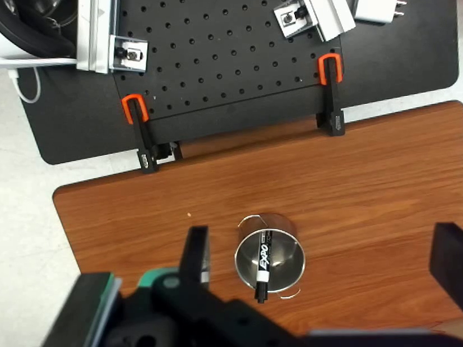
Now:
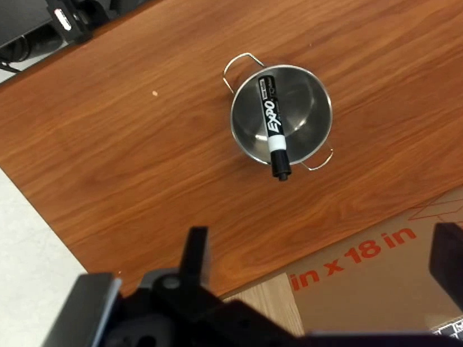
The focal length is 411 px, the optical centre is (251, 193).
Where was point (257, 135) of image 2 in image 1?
[251, 260]
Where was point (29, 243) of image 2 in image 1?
[34, 259]
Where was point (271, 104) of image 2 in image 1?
[266, 247]
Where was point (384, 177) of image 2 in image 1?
[336, 310]
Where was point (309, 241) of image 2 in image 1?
hidden
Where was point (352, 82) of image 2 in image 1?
[326, 240]
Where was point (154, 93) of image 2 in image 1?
[189, 214]
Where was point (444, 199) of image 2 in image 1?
hidden
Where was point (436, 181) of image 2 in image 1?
[374, 322]
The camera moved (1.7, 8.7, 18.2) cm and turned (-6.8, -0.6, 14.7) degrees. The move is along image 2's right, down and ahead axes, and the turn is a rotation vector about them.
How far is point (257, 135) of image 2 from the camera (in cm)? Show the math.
In image 1: (251, 260)
Lens distortion: small
With the camera's turn undone = (251, 260) rotated by (6.8, 0.6, -14.7) degrees = (266, 208)
Parallax in y = 208 − 135 = 73 px
Pixels from centre = 208 − 193 = 15 px
Depth = (focal length × move down − pixels from centre × move ahead) / parallax = (411 × 8.7 − 15 × 18.2) / 73 = (3575.7 − 273) / 73 = 3302.7 / 73 = 45.2 cm
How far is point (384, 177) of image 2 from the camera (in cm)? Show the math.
In image 1: (336, 310)
Lens distortion: small
With the camera's turn undone = (336, 310) rotated by (6.8, 0.6, -14.7) degrees = (359, 234)
Parallax in y = 234 − 177 = 57 px
Pixels from centre = 234 − 193 = 41 px
Depth = (focal length × move down − pixels from centre × move ahead) / parallax = (411 × 8.7 − 41 × 18.2) / 57 = (3575.7 − 746.2) / 57 = 2829.5 / 57 = 49.6 cm
